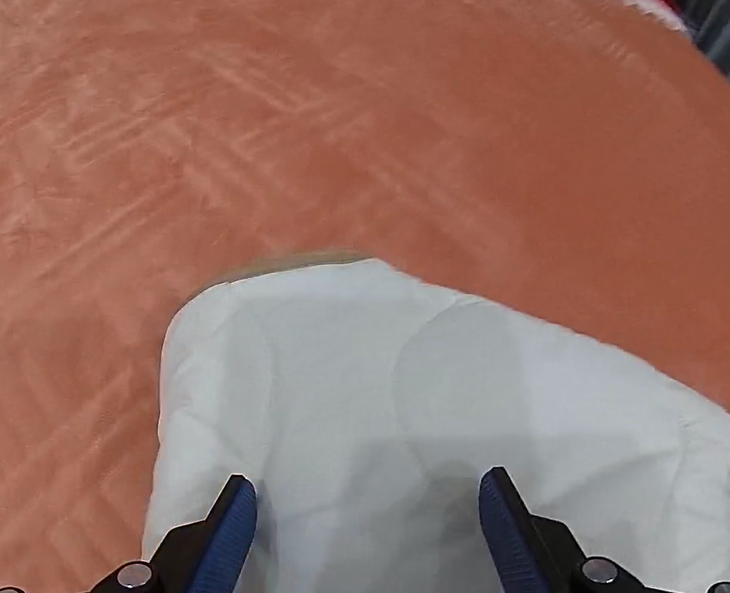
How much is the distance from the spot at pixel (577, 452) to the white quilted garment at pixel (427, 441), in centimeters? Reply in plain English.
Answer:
Straight-line distance, the spot at pixel (577, 452) to the white quilted garment at pixel (427, 441): 5.6 centimeters.
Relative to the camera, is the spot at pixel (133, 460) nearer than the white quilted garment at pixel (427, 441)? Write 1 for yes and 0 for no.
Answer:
0
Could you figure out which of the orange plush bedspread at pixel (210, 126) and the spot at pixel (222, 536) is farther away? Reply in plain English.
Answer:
Of the orange plush bedspread at pixel (210, 126) and the spot at pixel (222, 536), the one sitting further away is the orange plush bedspread at pixel (210, 126).
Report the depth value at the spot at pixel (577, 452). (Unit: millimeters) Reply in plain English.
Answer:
Along the camera's viewing axis, the spot at pixel (577, 452) is 149 millimeters out.
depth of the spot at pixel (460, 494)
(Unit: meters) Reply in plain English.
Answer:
Measured from the camera, the spot at pixel (460, 494) is 0.137 meters away.
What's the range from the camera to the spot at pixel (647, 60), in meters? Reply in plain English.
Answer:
In camera coordinates, the spot at pixel (647, 60) has a depth of 0.672 meters.
